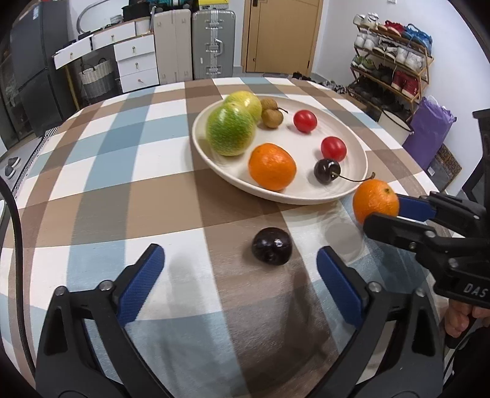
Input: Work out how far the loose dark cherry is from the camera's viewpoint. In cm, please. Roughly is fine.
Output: 11 cm.
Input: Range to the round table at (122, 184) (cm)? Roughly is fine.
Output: 16 cm.
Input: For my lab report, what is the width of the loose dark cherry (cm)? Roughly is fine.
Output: 3 cm.
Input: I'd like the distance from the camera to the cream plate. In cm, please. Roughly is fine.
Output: 20 cm.
